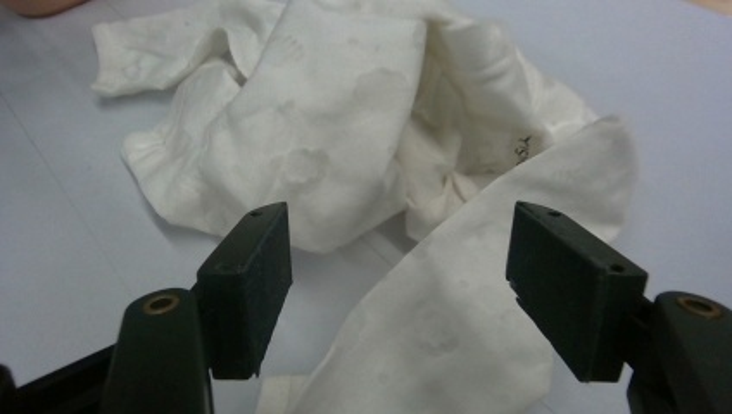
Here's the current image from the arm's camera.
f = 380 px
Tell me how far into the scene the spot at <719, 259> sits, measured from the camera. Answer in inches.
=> 6.5
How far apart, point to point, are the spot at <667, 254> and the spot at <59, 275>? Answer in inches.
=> 10.9
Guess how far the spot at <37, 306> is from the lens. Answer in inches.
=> 6.4
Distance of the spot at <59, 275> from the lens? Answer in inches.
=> 6.7
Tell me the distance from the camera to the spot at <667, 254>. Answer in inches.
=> 6.6
